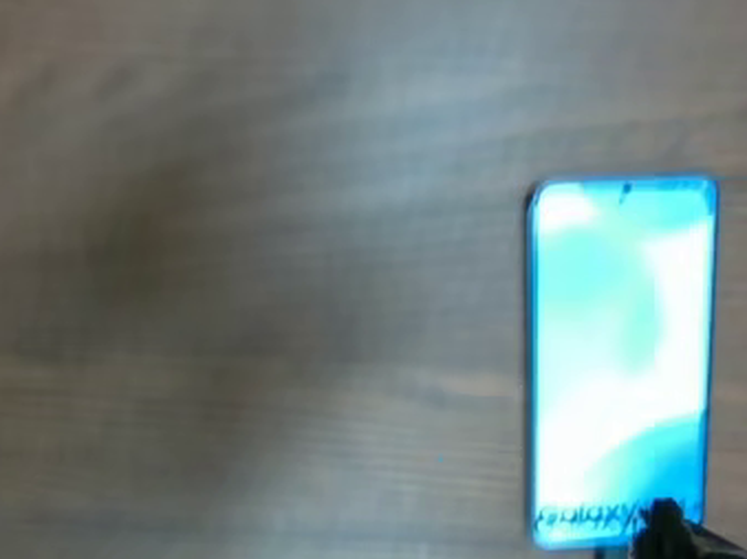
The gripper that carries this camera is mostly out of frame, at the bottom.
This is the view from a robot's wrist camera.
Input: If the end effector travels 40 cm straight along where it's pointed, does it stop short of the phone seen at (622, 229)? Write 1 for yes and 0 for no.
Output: 0
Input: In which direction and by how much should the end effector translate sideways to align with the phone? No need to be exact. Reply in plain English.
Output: The left/right gap between the gripper fingers and the phone measures 13 cm to the right.
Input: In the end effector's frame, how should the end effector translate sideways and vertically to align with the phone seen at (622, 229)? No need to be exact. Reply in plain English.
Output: The sideways and vertical offset from the gripper's axis to the phone seen at (622, 229) is 13 cm to the right and 3 cm down.
